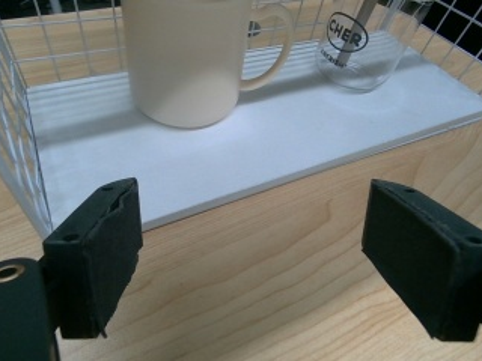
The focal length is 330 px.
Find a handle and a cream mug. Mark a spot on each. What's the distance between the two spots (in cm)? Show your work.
Handle: pixel (258, 80), depth ≈ 24.8 cm
Cream mug: pixel (186, 33), depth ≈ 18.8 cm
Offset across the image ≈ 4.9 cm
Depth offset = 24.8 − 18.8 = 6.0 cm
Total distance = √(offset across the image² + depth offset²) = √(4.9² + 6.0²) = 7.7 cm
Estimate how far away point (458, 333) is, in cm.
6.9
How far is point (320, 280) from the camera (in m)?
0.198
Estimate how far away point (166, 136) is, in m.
0.240
